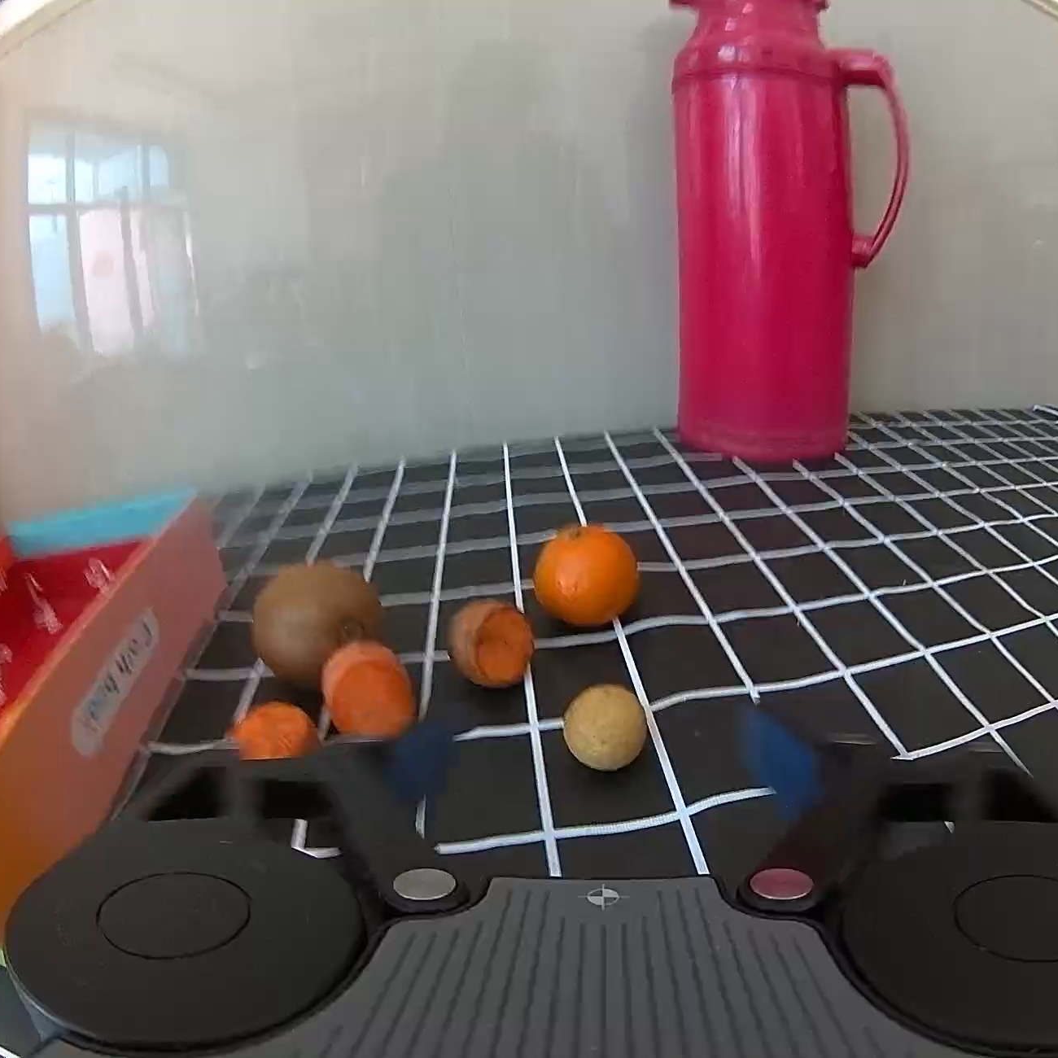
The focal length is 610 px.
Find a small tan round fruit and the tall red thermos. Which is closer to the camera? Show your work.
Small tan round fruit: at (605, 727), depth ≈ 17.0 cm
Tall red thermos: at (767, 244), depth ≈ 34.6 cm
Depths: 17.0 < 34.6
Closer: small tan round fruit
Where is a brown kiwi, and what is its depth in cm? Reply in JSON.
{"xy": [312, 619], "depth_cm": 19.4}
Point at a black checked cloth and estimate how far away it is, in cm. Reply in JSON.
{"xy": [930, 570], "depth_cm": 27.4}
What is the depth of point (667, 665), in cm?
22.5
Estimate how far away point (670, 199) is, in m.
0.420
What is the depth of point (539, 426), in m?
0.488
